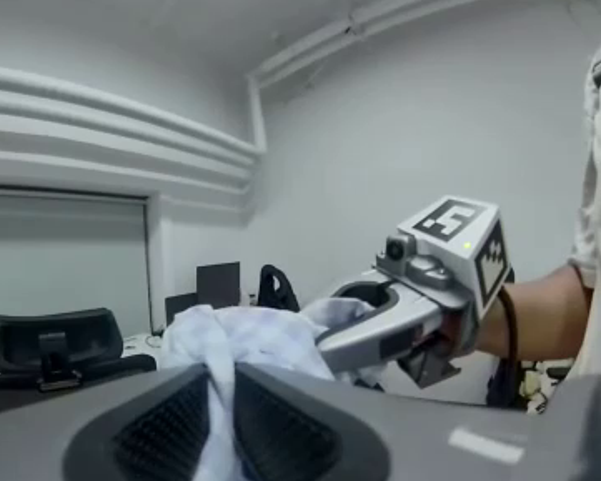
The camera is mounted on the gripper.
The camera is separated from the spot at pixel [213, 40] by 177 centimetres.
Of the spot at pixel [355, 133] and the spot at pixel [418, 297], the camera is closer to the spot at pixel [418, 297].
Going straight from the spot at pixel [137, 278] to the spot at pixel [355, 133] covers 201 centimetres.
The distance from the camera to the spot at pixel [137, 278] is 155 centimetres.
